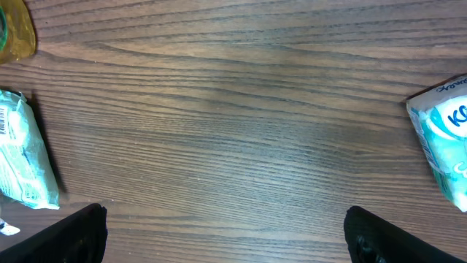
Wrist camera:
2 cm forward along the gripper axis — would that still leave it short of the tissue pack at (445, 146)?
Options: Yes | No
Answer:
Yes
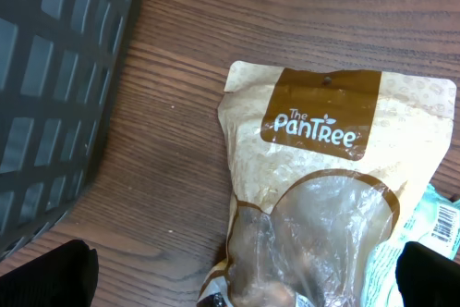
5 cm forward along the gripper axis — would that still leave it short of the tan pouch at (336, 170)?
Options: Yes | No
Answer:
Yes
